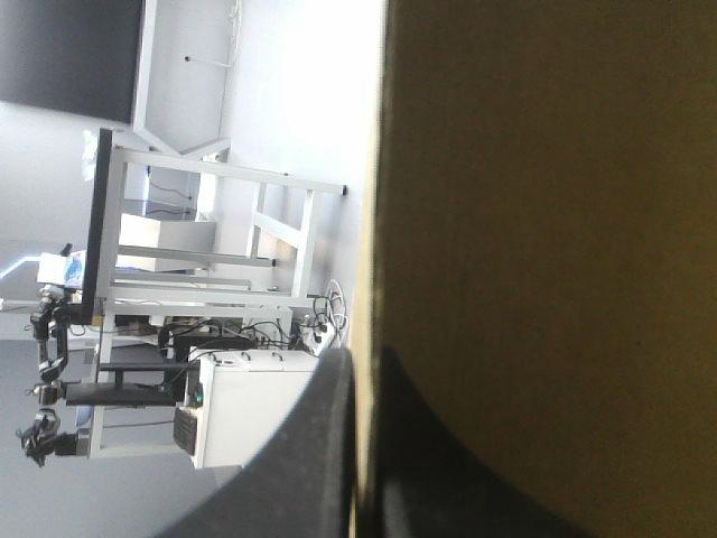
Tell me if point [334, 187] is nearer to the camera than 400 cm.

yes

